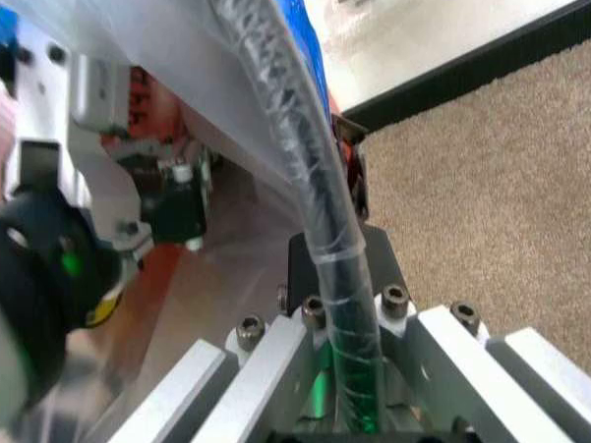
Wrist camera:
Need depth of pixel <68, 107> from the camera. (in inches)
5.2 inches.

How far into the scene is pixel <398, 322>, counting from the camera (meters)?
0.093 meters.

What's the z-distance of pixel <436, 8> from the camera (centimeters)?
41.3 centimeters.

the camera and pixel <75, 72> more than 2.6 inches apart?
Yes.

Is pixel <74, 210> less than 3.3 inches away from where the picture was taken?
No.

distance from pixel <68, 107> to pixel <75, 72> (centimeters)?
1.2 centimeters.

